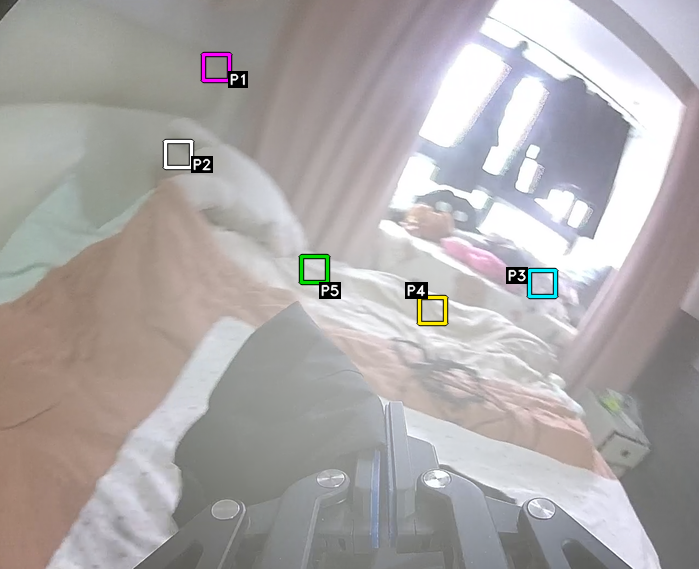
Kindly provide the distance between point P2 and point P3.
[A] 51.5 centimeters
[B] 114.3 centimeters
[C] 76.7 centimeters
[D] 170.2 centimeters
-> D
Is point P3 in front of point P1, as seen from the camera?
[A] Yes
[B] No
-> B
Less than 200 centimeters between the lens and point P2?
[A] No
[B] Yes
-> B
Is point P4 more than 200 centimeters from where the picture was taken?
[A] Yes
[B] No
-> B
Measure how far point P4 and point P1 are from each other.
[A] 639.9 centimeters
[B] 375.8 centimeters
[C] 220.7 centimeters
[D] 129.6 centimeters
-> D
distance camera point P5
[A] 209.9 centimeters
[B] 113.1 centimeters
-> B
